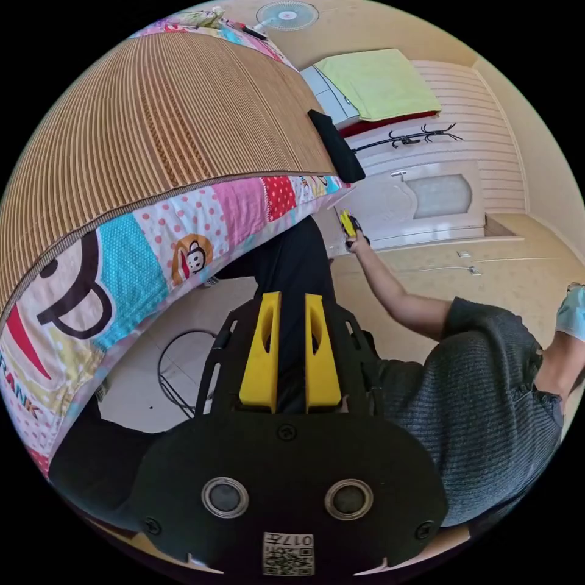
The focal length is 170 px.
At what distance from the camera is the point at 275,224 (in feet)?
1.020

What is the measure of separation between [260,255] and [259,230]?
0.099 metres

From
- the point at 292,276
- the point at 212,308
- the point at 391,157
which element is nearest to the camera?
the point at 292,276

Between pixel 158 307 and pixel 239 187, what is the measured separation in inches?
7.67

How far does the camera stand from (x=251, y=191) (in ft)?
0.757

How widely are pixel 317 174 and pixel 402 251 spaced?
4.051 ft

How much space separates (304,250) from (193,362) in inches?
26.71

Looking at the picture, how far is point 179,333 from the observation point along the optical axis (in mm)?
630

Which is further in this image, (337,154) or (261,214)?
(337,154)

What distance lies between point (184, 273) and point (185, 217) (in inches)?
2.50

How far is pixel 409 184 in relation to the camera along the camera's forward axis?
1.375 metres

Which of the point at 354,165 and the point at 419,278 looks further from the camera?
the point at 419,278

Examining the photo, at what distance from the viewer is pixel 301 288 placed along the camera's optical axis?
0.364 meters

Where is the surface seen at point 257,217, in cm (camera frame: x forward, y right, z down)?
(25.7, -6.2, -13.2)

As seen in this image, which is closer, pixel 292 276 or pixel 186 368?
pixel 292 276

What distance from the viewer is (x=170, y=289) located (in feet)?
0.532

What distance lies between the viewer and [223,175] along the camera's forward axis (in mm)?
191

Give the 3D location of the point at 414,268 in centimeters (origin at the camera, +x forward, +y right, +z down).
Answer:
(106.6, 86.4, -22.3)

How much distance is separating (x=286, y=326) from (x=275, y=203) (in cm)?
23.7

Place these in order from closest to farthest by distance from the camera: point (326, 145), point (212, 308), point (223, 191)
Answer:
point (223, 191), point (326, 145), point (212, 308)

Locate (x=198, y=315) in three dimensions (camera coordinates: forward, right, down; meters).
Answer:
(0.710, -0.440, 0.077)

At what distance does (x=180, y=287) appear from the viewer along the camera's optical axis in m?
0.182

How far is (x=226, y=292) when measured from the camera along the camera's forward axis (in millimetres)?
833
